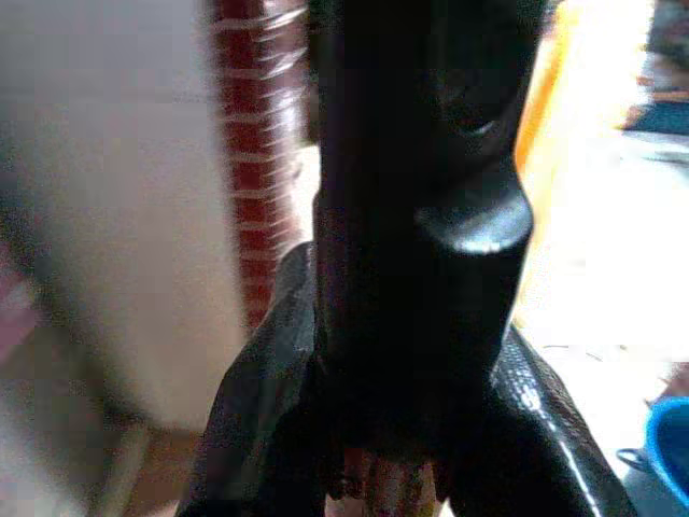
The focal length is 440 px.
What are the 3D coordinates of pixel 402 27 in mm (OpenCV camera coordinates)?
(6, -24, 45)

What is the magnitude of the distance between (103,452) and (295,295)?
38.19 inches

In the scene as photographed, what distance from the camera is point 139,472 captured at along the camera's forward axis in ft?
2.938

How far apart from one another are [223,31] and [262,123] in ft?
0.336

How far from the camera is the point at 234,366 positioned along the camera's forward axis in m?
0.062

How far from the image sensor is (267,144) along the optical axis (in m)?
0.534

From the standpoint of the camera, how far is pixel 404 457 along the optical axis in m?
0.061

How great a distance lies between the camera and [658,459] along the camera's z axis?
2.333 ft

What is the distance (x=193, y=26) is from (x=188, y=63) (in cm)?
4.0

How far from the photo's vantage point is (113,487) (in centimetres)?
83.7

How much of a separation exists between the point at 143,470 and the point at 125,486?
0.146 ft

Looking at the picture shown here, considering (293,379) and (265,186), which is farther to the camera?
(265,186)

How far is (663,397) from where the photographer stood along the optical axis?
995mm

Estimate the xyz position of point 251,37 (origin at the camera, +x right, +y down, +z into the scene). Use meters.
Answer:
(-0.102, -0.233, 0.465)

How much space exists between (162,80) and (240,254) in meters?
0.249

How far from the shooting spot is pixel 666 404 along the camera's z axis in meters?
0.812

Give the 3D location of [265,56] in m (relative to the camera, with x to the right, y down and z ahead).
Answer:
(-0.089, -0.217, 0.475)

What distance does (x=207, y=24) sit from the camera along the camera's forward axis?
465 millimetres

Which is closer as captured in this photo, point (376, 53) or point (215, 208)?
point (376, 53)

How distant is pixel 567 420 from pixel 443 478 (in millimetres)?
20
